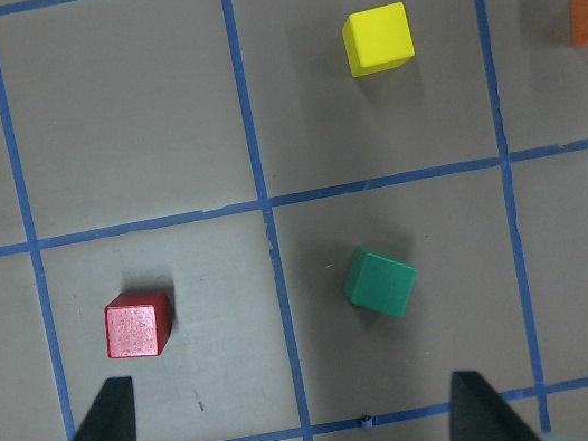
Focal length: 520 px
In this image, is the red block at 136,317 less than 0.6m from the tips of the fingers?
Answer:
Yes
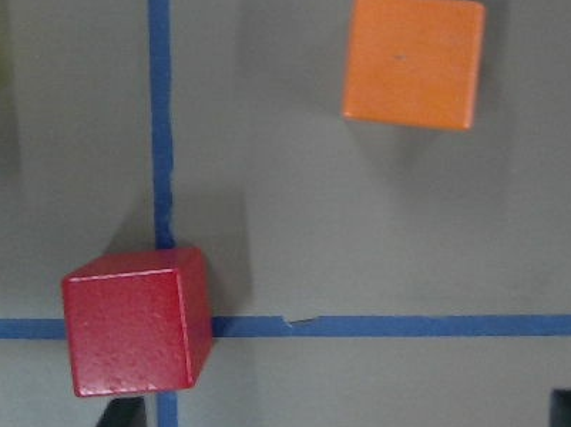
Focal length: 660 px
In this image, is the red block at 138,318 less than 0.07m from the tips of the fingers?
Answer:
No
